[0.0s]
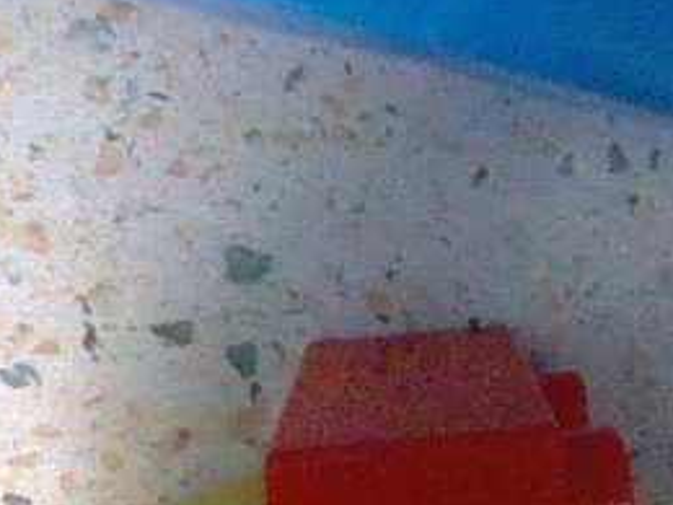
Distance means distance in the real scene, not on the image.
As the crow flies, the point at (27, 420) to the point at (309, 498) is 4.1 centimetres.
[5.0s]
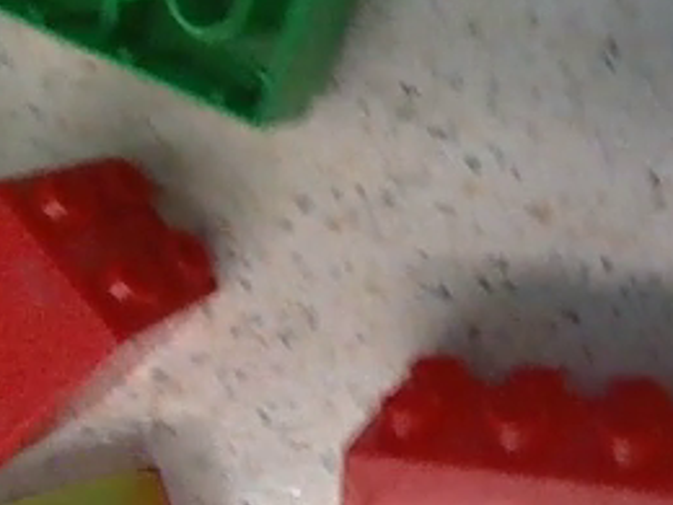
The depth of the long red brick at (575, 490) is 13.8 centimetres.
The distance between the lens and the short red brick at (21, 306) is 16.2 centimetres.
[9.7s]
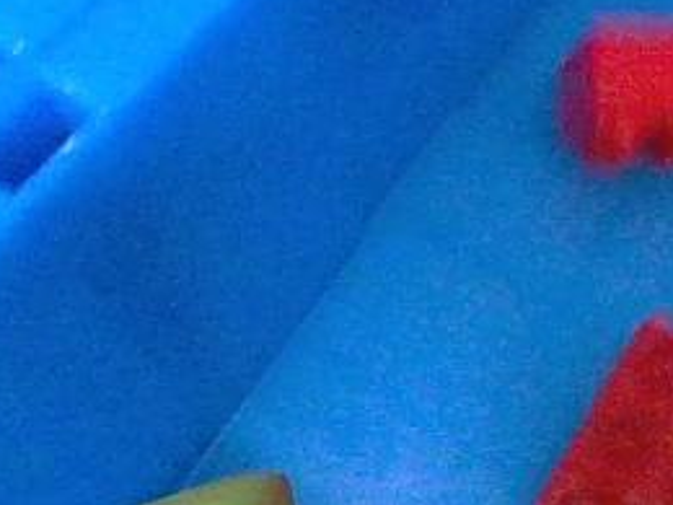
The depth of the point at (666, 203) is 21.5 centimetres.
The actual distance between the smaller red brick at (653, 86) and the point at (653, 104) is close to 0.4 centimetres.
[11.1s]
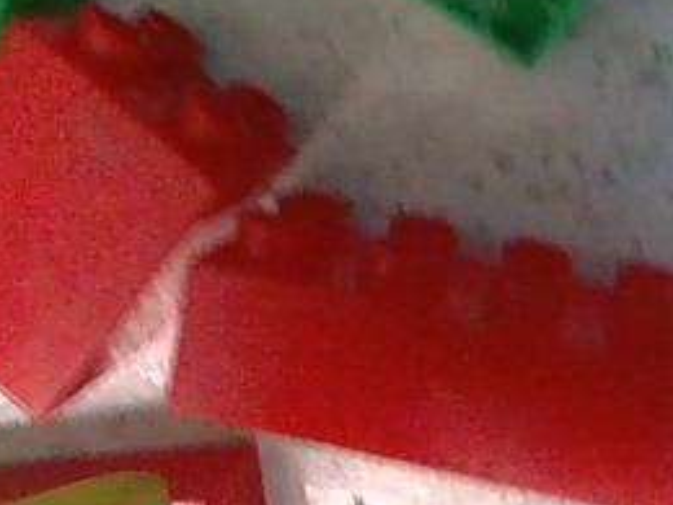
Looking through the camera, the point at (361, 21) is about 14.4 centimetres away.
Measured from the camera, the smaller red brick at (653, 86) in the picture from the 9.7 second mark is 20.0 centimetres away.
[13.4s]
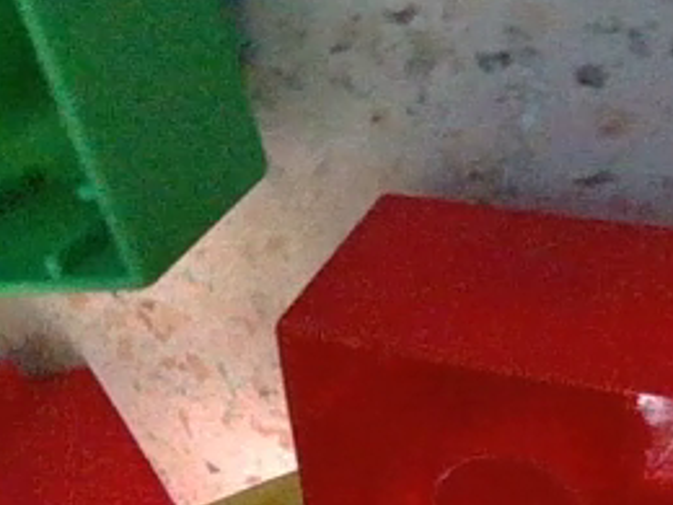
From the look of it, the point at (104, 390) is 11.8 centimetres from the camera.
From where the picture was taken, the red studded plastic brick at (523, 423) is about 6.6 centimetres away.
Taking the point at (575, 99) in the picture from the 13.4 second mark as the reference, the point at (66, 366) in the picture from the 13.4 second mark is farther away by 4.1 centimetres.
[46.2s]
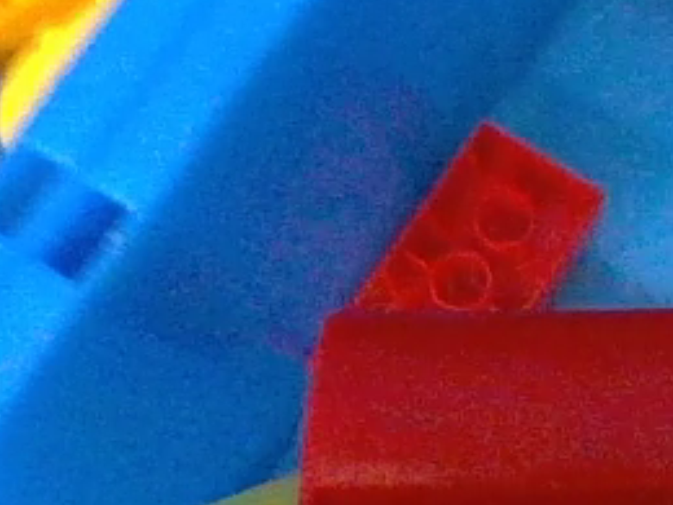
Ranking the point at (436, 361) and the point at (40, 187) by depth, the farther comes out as the point at (40, 187).
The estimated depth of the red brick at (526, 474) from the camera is 7.0 centimetres.
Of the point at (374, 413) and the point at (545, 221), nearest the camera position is the point at (374, 413).
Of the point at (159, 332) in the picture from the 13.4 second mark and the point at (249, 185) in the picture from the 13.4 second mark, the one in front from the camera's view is the point at (249, 185) in the picture from the 13.4 second mark.
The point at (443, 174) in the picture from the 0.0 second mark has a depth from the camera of 9.5 centimetres.
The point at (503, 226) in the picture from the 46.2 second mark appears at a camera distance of 21.2 centimetres.
